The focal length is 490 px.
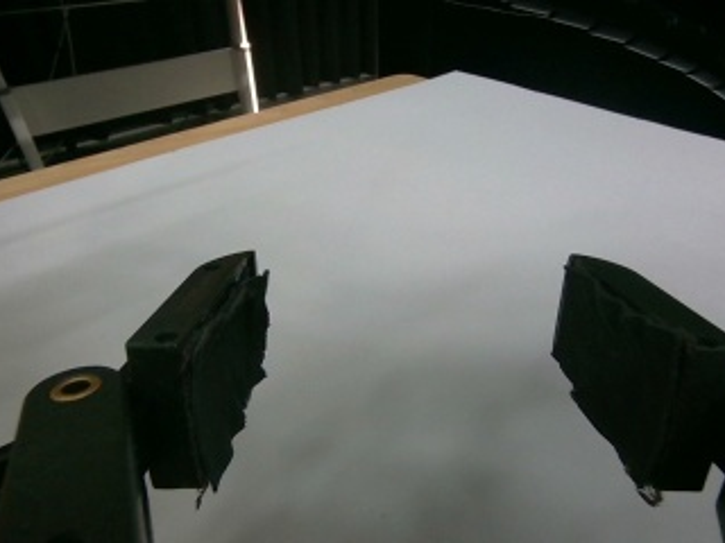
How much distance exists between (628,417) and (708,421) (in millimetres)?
11

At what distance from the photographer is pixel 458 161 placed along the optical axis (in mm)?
442

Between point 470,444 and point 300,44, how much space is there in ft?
6.959

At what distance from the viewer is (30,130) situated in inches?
62.20

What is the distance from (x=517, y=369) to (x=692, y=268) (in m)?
0.156

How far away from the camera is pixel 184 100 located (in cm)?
184.3

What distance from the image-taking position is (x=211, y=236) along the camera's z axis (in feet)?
1.140

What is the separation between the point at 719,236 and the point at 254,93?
1.869 metres

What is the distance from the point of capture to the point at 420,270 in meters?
0.312

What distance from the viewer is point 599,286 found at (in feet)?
0.281

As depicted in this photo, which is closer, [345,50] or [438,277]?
[438,277]

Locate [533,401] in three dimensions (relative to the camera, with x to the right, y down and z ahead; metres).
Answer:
(0.080, 0.061, 0.229)

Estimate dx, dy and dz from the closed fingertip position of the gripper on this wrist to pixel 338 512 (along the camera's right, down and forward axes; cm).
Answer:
(-1.9, 8.5, 7.5)

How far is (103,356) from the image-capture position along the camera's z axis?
256mm

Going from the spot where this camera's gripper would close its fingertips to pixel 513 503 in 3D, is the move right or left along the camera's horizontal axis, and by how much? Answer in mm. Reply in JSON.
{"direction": "right", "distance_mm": 48}

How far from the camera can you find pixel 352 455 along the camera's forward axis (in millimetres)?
208

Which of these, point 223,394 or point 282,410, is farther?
point 282,410

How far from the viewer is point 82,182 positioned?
1.381 feet

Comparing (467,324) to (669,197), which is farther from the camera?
(669,197)

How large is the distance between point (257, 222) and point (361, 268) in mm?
95

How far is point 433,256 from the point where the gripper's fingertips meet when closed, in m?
0.214

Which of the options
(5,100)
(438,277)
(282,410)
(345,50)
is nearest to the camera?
(282,410)

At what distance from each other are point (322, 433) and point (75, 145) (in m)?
2.129

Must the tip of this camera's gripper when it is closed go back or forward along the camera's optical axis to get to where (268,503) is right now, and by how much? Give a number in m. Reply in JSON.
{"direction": "forward", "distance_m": 0.078}

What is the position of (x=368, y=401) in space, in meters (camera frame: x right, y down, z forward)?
(0.003, 0.061, 0.230)

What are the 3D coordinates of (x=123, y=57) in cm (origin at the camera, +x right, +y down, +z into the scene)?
(-85.4, -76.5, 175.0)

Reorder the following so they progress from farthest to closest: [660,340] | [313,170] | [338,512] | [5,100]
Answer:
1. [5,100]
2. [313,170]
3. [338,512]
4. [660,340]
